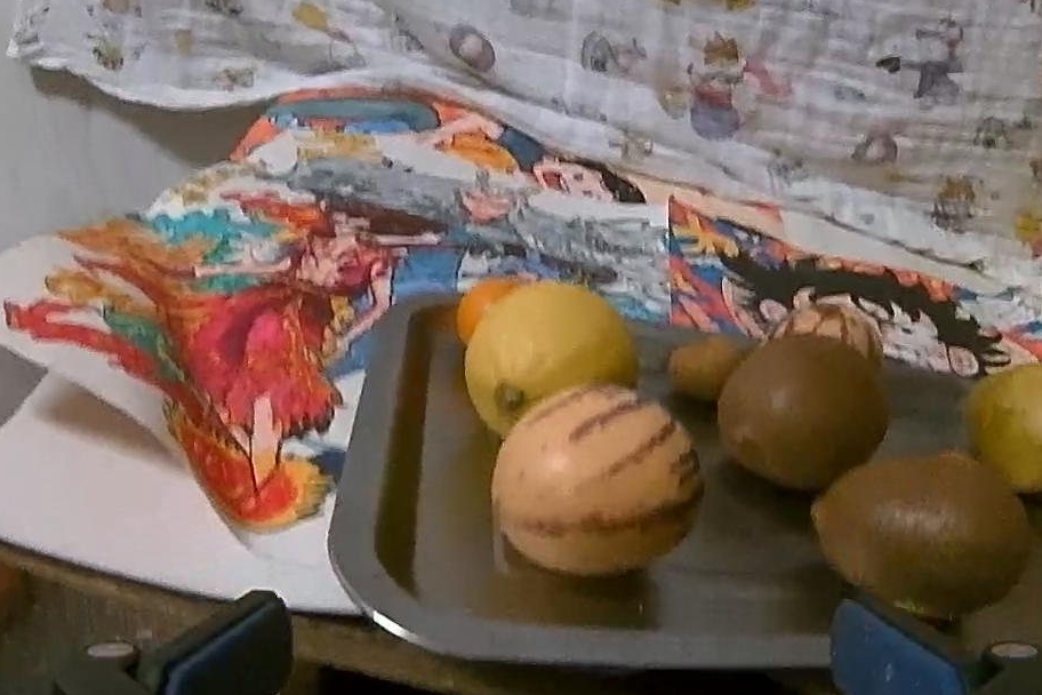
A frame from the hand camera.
Operator: Which side edge of the image is the metal tray at (747, 593) not close to, left or right?
Robot: left
Operator: Taking min over x of the image's centre point and the brown kiwi at (804, 413), which would be picked, the centre or the object?
Robot: the centre
Operator: A curtain drawn across the picture starting from the left side would cover which first, the brown kiwi at (804, 413) or the round tan brown-striped melon at (595, 480)?
Robot: the round tan brown-striped melon
